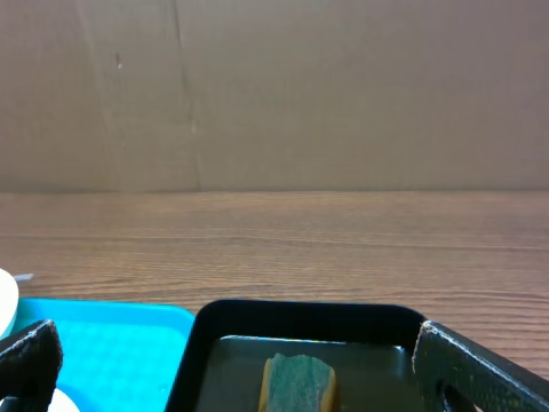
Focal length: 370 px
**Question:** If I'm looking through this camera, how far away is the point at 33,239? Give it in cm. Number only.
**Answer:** 51.3

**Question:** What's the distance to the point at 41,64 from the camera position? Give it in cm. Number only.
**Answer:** 56.3

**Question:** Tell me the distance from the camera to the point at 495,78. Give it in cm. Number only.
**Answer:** 54.4

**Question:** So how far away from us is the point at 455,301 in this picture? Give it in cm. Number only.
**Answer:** 38.2

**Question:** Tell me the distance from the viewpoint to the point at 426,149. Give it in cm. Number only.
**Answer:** 59.5

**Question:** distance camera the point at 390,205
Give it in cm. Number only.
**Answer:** 58.0

